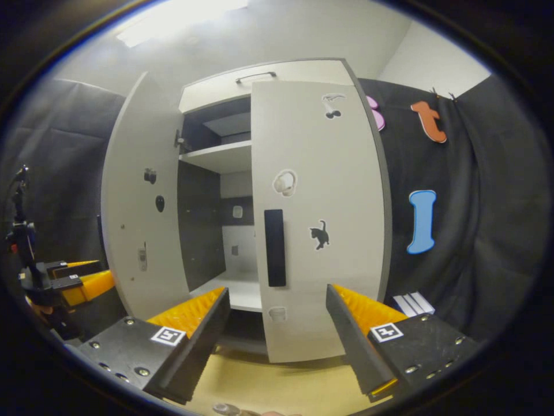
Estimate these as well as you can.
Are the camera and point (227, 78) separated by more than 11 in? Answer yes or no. yes
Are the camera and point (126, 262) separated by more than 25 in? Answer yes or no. no
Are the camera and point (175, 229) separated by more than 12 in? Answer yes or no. yes
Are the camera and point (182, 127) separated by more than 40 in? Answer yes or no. no
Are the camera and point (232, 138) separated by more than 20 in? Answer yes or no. yes
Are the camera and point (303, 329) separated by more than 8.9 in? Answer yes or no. yes
